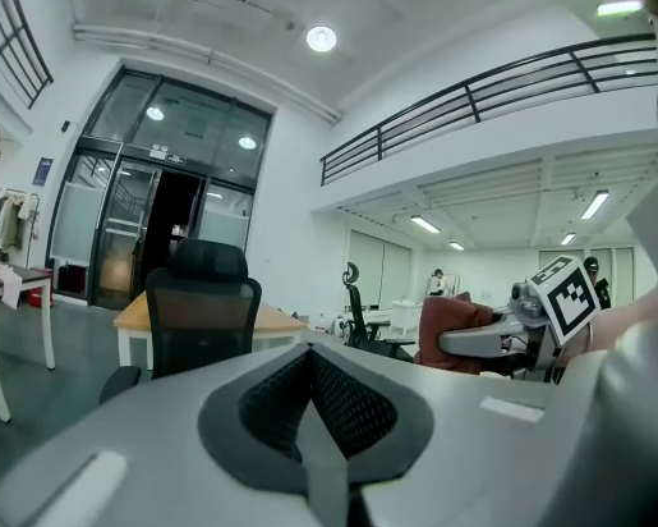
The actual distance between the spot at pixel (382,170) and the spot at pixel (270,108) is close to 2.91m.
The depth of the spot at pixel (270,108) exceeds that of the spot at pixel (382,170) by 0.69m.
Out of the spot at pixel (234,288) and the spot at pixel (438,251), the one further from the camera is the spot at pixel (438,251).
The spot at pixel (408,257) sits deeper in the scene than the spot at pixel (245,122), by 3.05m.
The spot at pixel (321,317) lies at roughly 3.84m from the camera.
